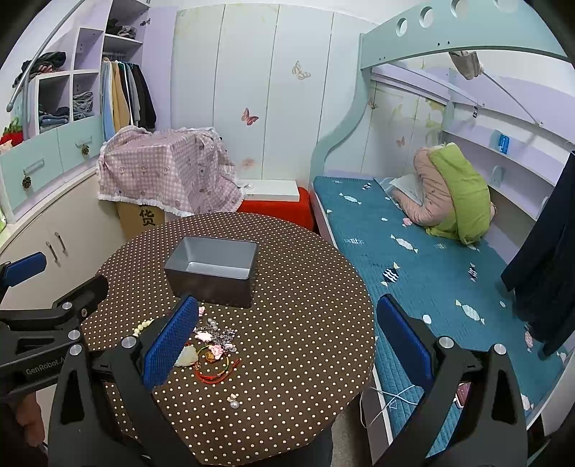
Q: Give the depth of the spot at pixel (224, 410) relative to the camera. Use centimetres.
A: 21.1 centimetres
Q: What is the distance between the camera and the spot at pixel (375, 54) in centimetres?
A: 95.4 centimetres
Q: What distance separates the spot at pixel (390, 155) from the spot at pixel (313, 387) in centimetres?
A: 182.4 centimetres
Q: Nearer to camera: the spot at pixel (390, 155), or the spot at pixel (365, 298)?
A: the spot at pixel (365, 298)
